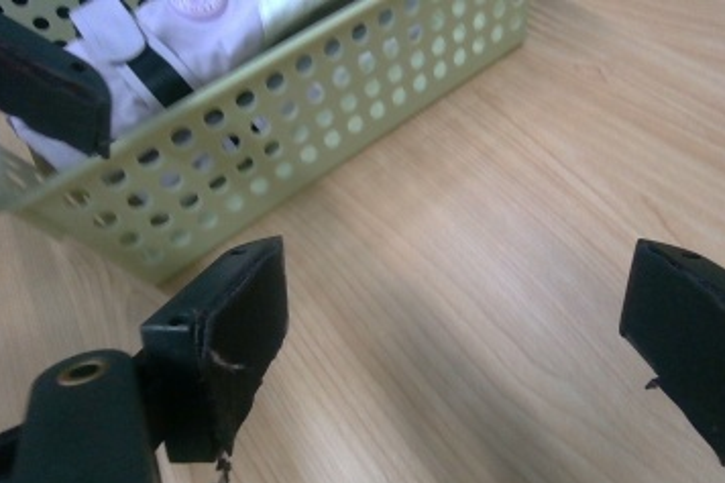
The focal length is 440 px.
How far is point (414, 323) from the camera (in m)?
0.197
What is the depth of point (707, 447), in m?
0.158
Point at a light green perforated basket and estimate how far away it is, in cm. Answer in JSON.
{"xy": [220, 157], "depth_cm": 19.6}
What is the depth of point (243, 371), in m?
0.076
